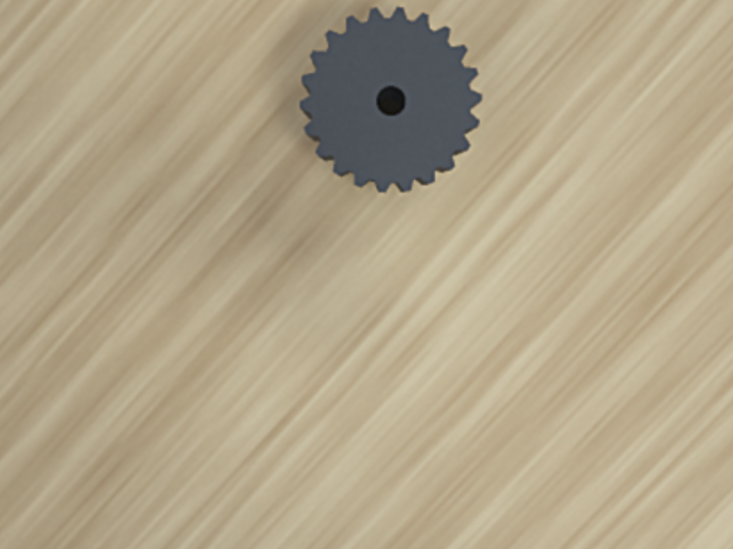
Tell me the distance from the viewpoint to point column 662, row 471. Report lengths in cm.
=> 17.8cm from the camera.
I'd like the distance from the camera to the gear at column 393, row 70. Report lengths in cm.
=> I'd say 14.8cm.
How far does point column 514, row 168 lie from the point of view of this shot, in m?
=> Roughly 0.171m.
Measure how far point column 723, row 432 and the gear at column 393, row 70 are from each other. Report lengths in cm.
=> I get 11.5cm.
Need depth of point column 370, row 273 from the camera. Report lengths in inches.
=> About 6.8in from the camera.
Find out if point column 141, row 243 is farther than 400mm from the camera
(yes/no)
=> No
